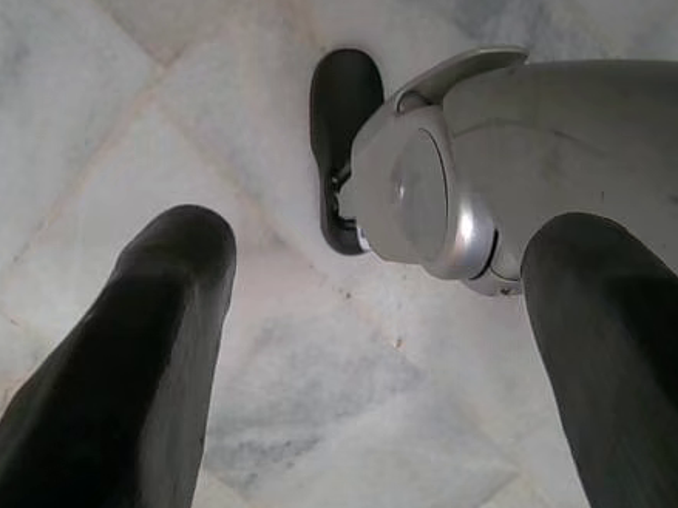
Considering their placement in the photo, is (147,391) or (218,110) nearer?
(147,391)

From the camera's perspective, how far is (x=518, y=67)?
23.5 cm

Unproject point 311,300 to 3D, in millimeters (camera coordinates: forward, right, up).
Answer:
(631, -29, -47)

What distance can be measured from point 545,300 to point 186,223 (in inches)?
2.23

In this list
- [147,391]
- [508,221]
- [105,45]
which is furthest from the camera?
[105,45]

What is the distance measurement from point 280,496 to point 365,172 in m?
0.46

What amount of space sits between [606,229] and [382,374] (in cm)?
58.4

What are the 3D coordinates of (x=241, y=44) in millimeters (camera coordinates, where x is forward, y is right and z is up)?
(554, -89, 189)

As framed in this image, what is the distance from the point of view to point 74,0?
0.53 meters

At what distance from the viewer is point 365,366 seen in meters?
0.66

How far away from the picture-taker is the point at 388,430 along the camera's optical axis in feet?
2.25

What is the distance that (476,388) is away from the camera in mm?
678

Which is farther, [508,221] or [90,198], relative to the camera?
[90,198]

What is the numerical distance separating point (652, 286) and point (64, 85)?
22.64 inches

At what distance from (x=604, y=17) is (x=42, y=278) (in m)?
0.59

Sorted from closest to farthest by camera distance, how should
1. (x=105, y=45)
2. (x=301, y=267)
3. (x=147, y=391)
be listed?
(x=147, y=391), (x=105, y=45), (x=301, y=267)

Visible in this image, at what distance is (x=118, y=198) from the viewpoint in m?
0.59

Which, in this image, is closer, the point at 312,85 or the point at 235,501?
the point at 312,85

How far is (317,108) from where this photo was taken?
1.863 ft

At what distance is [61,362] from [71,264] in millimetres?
584

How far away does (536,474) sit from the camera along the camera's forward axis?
0.72m

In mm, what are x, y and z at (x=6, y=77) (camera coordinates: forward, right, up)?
(544, -298, 157)

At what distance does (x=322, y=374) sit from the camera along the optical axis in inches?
25.88
